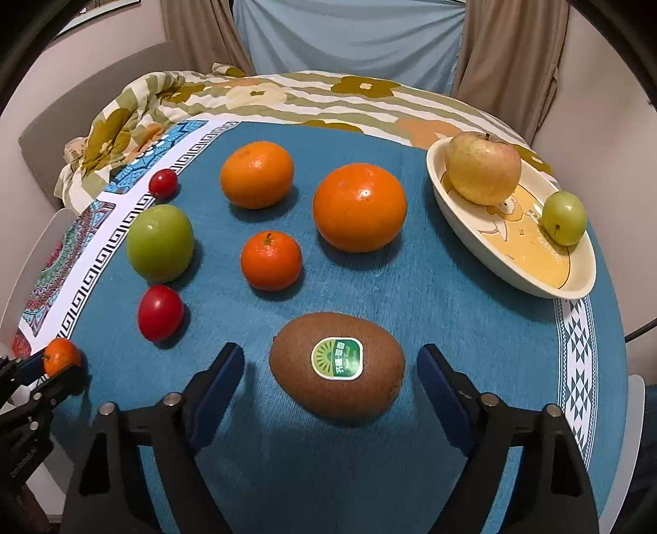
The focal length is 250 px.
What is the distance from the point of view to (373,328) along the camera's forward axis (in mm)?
108

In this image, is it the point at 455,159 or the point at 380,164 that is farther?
the point at 380,164

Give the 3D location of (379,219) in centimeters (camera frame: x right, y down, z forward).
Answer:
(2.8, -3.4, 13.6)

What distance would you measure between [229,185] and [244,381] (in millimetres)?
133

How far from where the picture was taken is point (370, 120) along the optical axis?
0.647 metres

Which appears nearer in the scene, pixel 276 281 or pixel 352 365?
pixel 352 365

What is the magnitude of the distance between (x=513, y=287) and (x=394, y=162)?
6.57 inches

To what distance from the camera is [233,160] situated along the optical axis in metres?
0.163

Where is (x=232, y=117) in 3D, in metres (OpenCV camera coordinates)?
(-0.339, -0.568, 0.693)

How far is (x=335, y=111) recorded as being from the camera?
687mm

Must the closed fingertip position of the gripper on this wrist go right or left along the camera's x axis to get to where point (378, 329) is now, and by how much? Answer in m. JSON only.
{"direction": "right", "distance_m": 0.020}

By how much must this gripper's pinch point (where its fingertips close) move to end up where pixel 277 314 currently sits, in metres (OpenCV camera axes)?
(-0.032, -0.016, 0.018)

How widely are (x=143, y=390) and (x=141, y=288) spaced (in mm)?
78

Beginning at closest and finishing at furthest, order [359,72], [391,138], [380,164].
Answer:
[380,164] → [391,138] → [359,72]

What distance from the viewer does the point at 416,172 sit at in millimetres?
227

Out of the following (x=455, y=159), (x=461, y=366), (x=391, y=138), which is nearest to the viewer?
(x=461, y=366)

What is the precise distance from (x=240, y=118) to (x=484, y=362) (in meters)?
0.911

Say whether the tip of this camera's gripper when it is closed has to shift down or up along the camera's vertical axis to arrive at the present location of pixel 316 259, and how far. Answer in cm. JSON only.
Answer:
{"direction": "up", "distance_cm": 5.1}

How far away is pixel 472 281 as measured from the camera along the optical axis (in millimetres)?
161

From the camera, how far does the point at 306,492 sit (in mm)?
95

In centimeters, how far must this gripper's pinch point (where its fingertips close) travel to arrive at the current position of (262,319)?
4.6

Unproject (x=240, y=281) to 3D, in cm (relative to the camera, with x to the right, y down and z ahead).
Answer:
(-5.9, 0.0, 15.8)

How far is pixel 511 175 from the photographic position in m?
0.149

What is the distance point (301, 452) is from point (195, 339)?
0.298 ft

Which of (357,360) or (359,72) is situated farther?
(359,72)

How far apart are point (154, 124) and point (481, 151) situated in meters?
1.072

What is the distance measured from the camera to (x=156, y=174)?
0.611 feet
